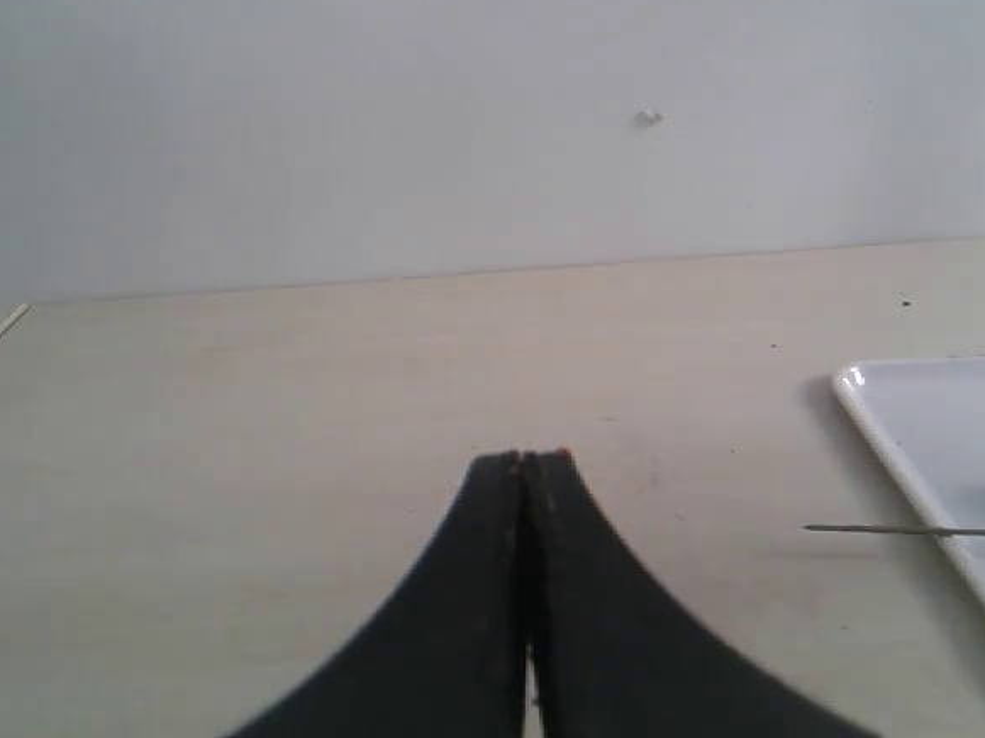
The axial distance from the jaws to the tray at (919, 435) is 31.6 centimetres.
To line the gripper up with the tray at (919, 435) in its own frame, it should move 23.0 centimetres to the right and 17.0 centimetres down.
